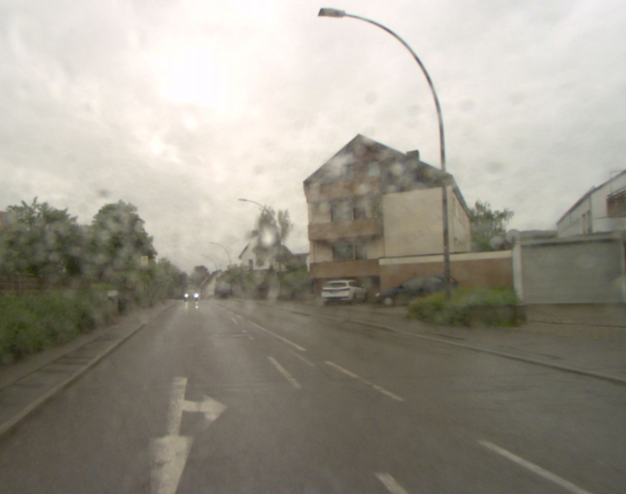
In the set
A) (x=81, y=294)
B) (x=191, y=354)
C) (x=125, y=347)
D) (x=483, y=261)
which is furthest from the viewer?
(x=483, y=261)

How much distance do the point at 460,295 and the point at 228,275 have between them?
214 feet

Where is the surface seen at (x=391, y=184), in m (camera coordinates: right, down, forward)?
(4.58, -3.96, 32.45)

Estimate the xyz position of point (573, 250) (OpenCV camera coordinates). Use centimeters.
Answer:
(878, 26, 1914)

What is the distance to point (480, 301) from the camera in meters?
14.9

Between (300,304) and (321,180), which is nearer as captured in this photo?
(300,304)

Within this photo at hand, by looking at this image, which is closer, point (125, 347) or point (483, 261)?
point (125, 347)

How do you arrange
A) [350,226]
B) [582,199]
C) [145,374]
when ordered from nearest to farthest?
[145,374], [350,226], [582,199]

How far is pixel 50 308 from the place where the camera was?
1099cm

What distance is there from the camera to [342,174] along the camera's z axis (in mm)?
33750

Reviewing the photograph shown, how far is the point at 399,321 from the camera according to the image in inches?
660

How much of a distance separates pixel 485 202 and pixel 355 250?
178ft

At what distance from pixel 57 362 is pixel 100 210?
45016 mm

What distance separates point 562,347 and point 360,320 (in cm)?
728

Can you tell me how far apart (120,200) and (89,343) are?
43.6m

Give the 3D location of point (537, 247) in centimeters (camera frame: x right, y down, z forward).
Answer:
(782, 12, 1949)

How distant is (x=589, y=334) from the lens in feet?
41.1

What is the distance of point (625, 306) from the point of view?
1709cm

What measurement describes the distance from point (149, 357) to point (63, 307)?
3437mm

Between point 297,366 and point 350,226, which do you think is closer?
point 297,366

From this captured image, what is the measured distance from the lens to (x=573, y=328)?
13348 mm

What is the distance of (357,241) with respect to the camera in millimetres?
33188

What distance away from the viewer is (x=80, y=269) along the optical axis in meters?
16.6
